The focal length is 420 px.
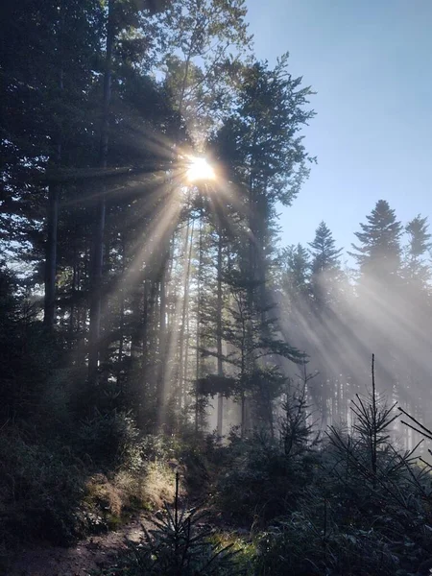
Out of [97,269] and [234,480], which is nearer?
[234,480]

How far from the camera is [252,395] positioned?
2441 centimetres

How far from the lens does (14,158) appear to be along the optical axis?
615 inches

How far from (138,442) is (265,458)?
508 cm

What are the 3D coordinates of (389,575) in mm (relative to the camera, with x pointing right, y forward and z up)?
(1572, 3824, -2608)

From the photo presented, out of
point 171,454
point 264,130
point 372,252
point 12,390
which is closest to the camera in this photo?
point 12,390

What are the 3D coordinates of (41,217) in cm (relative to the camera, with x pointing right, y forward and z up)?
(-831, 2011, 337)

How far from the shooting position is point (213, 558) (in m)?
3.91

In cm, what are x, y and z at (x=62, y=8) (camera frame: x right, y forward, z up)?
(-637, 1753, 1164)

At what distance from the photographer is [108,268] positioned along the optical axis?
2222 cm

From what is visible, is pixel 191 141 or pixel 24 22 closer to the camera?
pixel 24 22

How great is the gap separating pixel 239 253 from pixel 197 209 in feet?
35.5

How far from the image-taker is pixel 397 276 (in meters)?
39.0

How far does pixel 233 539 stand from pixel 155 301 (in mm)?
18225

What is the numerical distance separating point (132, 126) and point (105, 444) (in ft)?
45.1

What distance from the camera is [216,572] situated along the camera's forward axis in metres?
3.94

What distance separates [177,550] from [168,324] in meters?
28.4

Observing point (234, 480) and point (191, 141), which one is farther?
point (191, 141)

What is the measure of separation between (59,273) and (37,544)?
19437 millimetres

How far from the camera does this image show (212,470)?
54.4 feet

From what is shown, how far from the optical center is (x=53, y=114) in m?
16.2

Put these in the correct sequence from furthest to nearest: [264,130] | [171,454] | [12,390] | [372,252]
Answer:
[372,252]
[264,130]
[171,454]
[12,390]

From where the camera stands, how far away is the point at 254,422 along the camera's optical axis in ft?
83.6
